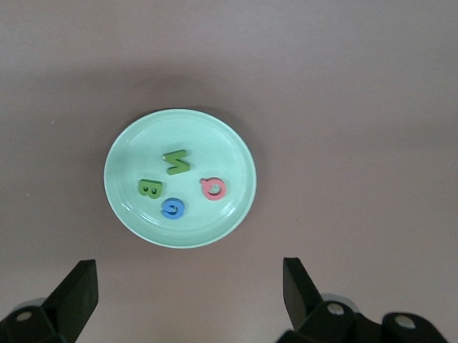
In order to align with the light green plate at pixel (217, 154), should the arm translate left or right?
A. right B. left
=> A.
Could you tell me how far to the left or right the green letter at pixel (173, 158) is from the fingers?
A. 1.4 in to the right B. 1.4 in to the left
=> B.
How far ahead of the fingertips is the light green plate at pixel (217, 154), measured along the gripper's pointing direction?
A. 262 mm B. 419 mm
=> A.
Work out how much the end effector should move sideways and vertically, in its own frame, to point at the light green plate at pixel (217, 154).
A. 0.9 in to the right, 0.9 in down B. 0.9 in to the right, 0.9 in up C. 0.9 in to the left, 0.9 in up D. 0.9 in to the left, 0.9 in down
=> B.
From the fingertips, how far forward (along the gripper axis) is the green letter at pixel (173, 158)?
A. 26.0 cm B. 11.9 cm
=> A.
